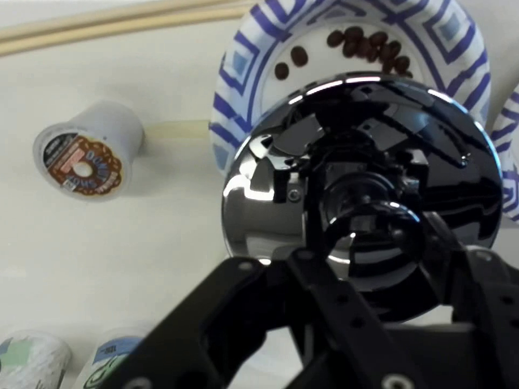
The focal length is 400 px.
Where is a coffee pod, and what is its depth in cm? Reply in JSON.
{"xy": [88, 162], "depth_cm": 20.9}
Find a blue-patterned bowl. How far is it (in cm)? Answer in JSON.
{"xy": [239, 81], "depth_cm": 19.1}
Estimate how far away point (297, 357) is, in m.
0.39
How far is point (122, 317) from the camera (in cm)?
35.8
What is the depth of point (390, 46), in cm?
21.0
